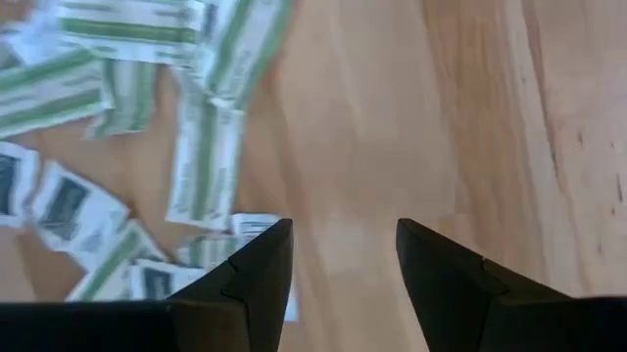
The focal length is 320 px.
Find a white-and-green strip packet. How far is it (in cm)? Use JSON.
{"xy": [210, 138], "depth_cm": 16.9}
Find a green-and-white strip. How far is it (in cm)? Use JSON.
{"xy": [129, 74], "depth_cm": 17.2}
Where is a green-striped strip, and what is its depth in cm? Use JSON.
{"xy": [172, 34], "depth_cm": 16.7}
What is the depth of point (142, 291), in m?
0.186
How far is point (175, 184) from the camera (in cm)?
17.6
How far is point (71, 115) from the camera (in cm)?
17.9
